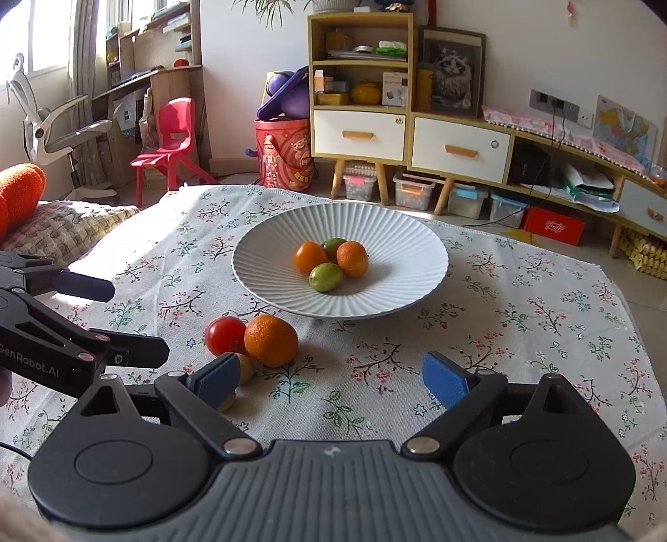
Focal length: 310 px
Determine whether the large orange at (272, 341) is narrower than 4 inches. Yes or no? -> Yes
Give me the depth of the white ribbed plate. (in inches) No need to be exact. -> 12
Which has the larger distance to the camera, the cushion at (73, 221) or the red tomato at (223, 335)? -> cushion
